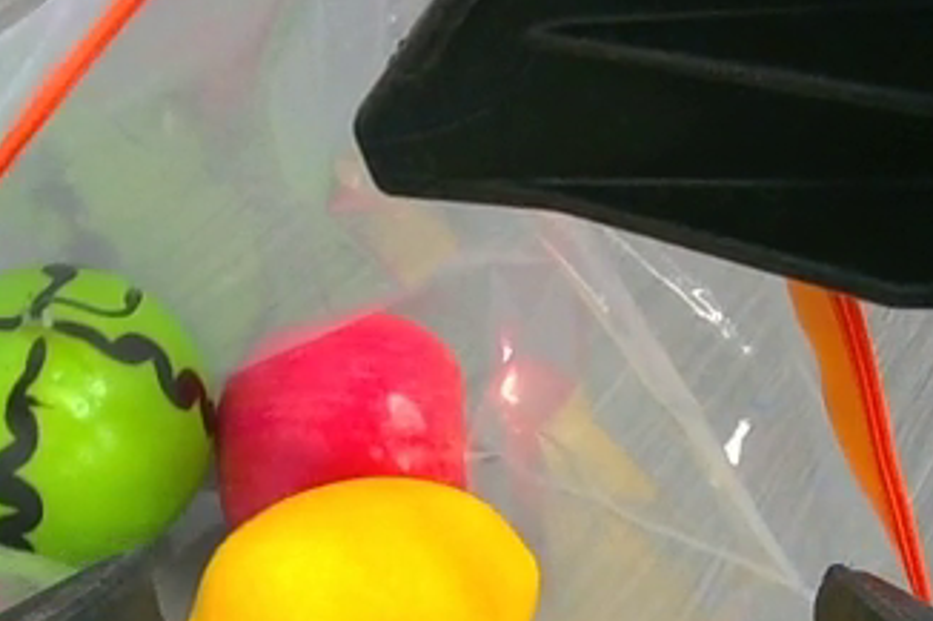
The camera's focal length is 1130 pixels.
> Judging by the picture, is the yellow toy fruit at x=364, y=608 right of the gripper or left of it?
left
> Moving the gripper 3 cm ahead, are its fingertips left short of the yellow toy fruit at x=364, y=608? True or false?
true
